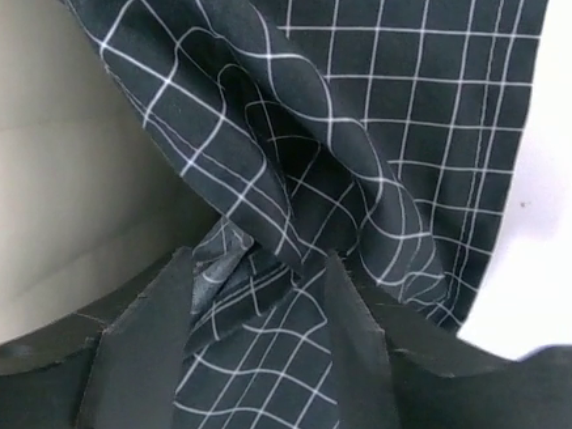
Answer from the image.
What is the distance between the camera and the spot at [446, 340], in inches?

3.3 inches.

quick check: the spot at [367, 340] or the spot at [268, 135] closer to cam?

The spot at [367, 340].

Give the depth of the spot at [62, 326] relative to the camera. Answer in inches.

3.5 inches.

For this image, determine the depth of the spot at [68, 325]. Answer in inches.

3.5 inches.

What's the z-distance of the spot at [83, 317] from the camera, in inches?

3.7 inches.

distance from camera to the spot at [444, 102], in inches?

8.5 inches.

Next, the distance between the spot at [83, 317] and the spot at [444, 102]. Answer in inches.

6.8 inches.

What's the straight distance from the spot at [68, 325] over to the spot at [367, 340], in inches?

2.0 inches.

